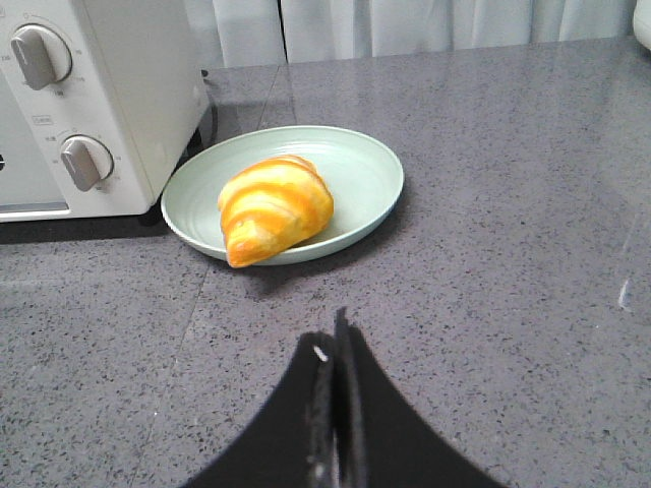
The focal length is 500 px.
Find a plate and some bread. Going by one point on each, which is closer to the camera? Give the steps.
Plate: pixel (360, 170), depth ≈ 44.3 cm
Bread: pixel (277, 203), depth ≈ 32.5 cm
Depths: 32.5 < 44.3
Closer: bread
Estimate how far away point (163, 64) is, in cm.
41.7
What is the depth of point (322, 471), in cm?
6.7
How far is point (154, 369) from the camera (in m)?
0.299
